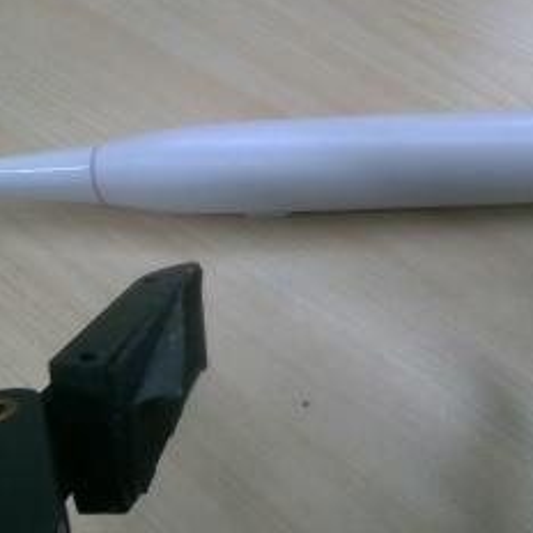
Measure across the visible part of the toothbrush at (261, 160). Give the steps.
True size ≈ 2.4 cm
Edges: (260, 122), (263, 211)
Size in the image = √((263 - 260)² + (211 - 122)²) = 89 px
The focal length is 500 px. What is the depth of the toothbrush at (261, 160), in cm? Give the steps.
Depth = focal length × true size / size in the image = 500 × 2.4 / 89 = 13.5 cm
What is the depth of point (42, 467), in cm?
5.1
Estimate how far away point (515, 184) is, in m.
0.135
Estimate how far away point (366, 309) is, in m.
0.133
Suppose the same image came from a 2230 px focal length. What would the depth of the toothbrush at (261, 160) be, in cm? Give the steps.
Depth = focal length × true size / size in the image = 2230 × 2.4 / 89 = 60.1 cm
